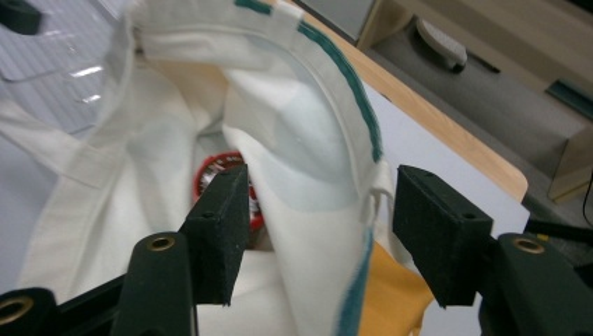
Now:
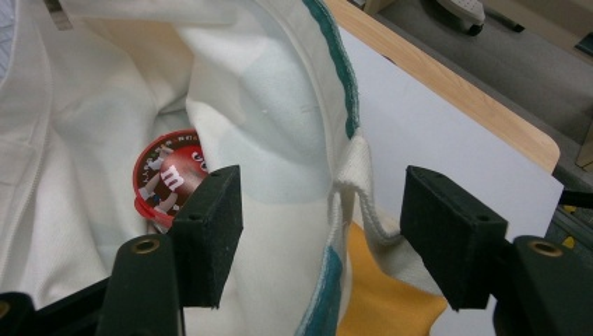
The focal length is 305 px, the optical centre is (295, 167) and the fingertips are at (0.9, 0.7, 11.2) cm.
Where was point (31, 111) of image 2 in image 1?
[120, 131]
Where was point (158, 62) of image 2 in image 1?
[200, 94]
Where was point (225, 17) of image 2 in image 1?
[263, 63]
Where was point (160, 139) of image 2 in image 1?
[212, 158]
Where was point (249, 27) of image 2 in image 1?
[283, 72]
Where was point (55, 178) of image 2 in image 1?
[127, 185]
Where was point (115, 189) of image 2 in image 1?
[166, 197]
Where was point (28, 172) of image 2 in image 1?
[109, 179]
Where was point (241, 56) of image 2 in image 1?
[278, 95]
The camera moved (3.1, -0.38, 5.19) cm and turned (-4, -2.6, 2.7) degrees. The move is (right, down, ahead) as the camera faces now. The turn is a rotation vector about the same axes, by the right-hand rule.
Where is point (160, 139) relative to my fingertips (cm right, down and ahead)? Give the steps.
Same point in image 1: (212, 158)
Lens distortion: small
With the camera's turn undone = (212, 158) rotated by (4, 2.6, -2.7) degrees = (226, 140)
Disparity in x = 226 - 160 = 66 px
Pixels from centre = 226 - 295 = -69 px
Depth = (focal length · move right - pixels from centre · move ahead) / disparity = (305 · 3.1 - (-69) · 5.19) / 66 = (945.5 - (-358.11)) / 66 = 1303.61 / 66 = 19.8 cm
Right of the camera = (x - centre x) · depth / focal length = (160 - 295) · 19.8 / 305 = -8.8 cm
Down from the camera = (y - centre y) · depth / focal length = (139 - 167) · 19.8 / 305 = -1.8 cm
From the fingertips = (right, down, depth) - fingertips = (-8.8, -1.8, 19.8) - (0.9, 0.7, 11.2) = (-9.7, -2.5, 8.6) cm
Between the fingers? no
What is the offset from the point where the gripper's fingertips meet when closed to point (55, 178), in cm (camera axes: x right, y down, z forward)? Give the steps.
Same point in image 1: (127, 185)
Lens distortion: small
With the camera's turn undone = (127, 185) rotated by (4, 2.6, -2.7) degrees = (146, 171)
Disparity in x = 146 - 55 = 91 px
Pixels from centre = 146 - 295 = -149 px
Depth = (focal length · move right - pixels from centre · move ahead) / disparity = (305 · 3.1 - (-149) · 5.19) / 91 = (945.5 - (-773.31)) / 91 = 1718.81 / 91 = 18.9 cm
Right of the camera ≈ -15.1 cm
Down from the camera ≈ 0.7 cm
From the fingertips = (right, down, depth) - fingertips = (-15.1, 0.7, 18.9) - (0.9, 0.7, 11.2) = (-16.0, 0.0, 7.7) cm
Between the fingers? no
